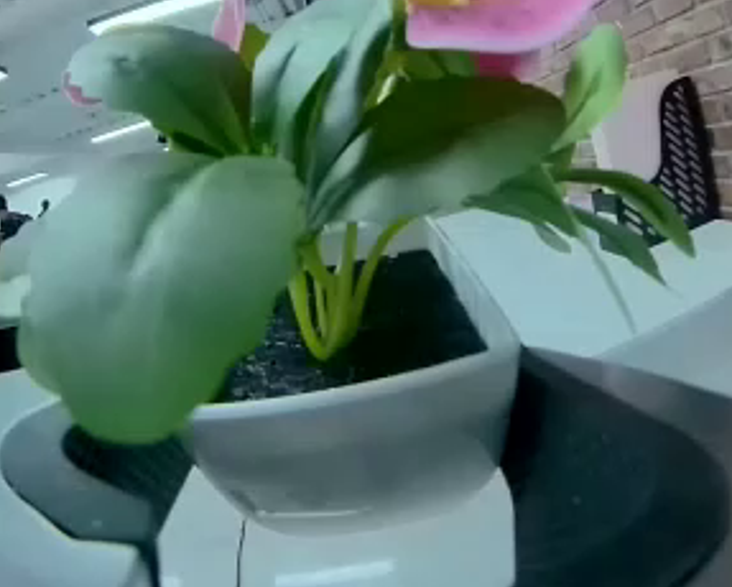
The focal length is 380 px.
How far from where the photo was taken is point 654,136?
2.025ft

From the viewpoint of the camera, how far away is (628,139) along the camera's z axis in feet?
2.029

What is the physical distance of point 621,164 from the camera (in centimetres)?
63.3

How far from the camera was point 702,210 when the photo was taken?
0.660 meters

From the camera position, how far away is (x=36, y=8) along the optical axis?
178.6cm

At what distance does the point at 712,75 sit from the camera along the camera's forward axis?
1.721 feet

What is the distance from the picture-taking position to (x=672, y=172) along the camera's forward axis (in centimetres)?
63.6

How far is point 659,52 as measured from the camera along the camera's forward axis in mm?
621

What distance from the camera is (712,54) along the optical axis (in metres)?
0.500
